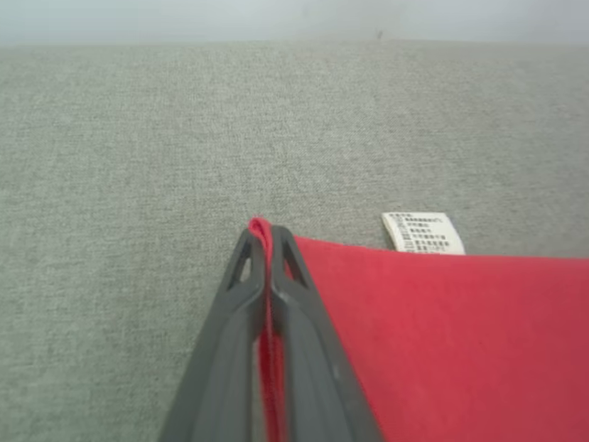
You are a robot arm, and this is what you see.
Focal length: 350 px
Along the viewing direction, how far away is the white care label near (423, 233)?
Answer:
13.8 centimeters
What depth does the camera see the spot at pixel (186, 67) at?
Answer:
18.2 centimeters
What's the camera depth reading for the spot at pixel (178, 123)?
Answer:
15.3 centimeters
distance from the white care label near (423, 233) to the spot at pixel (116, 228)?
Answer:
11.5 centimeters
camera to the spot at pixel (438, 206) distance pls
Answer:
14.7 centimeters
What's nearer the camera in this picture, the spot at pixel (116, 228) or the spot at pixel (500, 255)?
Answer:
The spot at pixel (116, 228)
